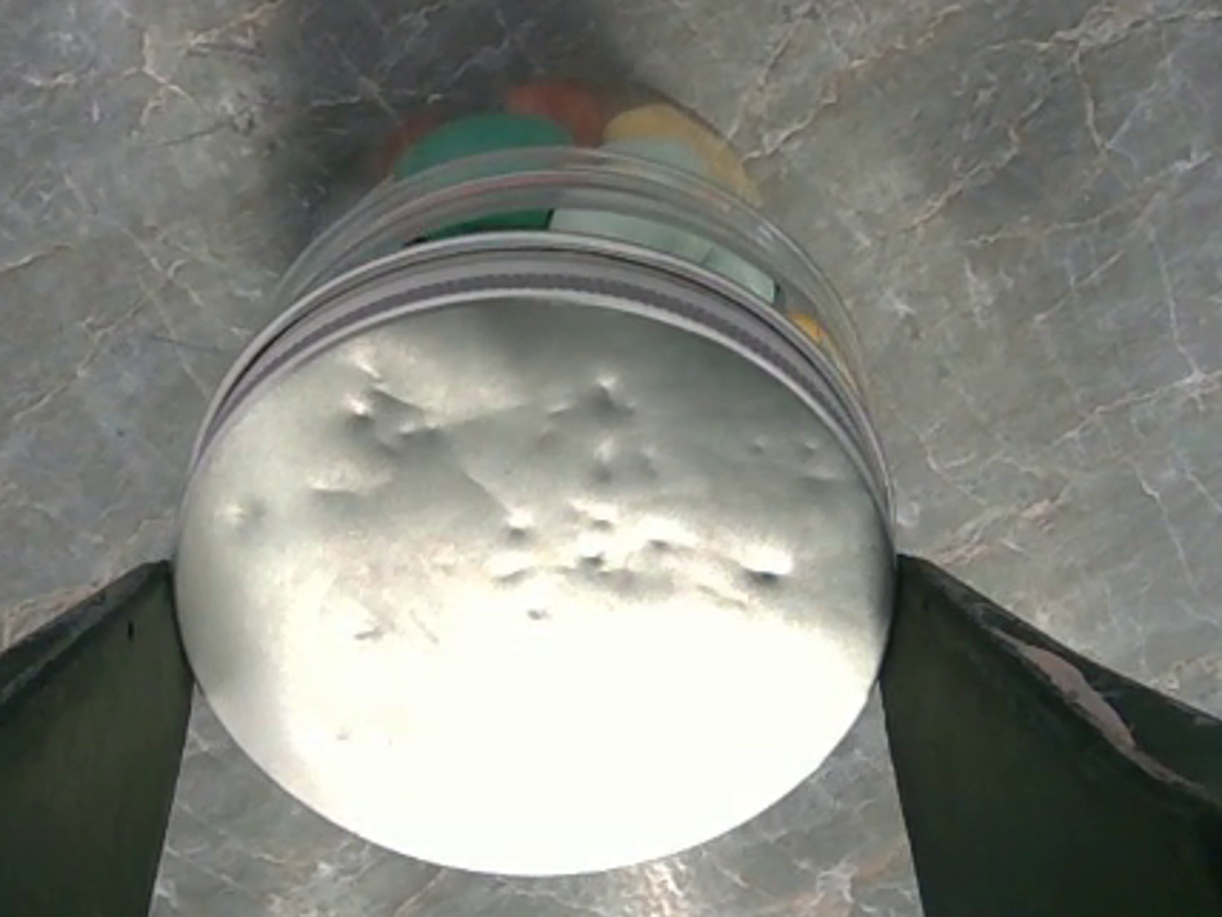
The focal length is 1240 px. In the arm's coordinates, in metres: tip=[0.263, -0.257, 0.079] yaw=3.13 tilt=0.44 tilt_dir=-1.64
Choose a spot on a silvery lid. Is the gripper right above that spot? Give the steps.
Silvery lid: at (521, 461)
Going straight down, the gripper lands at: (534, 586)
Gap right in the image ~ -0.001 m
Gap up in the image ~ 0.023 m
Image right, in the arm's axes = (cos(yaw), sin(yaw)) = (cos(3.13), sin(3.13)) = (-1.000, 0.012)
Image up, in the arm's axes = (-sin(yaw), cos(yaw)) = (-0.012, -1.000)
Move = gap right * image right + gap up * image up = -0.001 * (-1.000, 0.012) + 0.023 * (-0.012, -1.000) = (0.001, -0.023) m
Target = tip + move = (0.263, -0.257) + (0.001, -0.023) = (0.264, -0.280) m
Length of the move = sqrt(0.001**2 + (-0.023)**2) = 0.023 m
Lined up (within 0.02 m)? 0.023 >= 0.02, so no
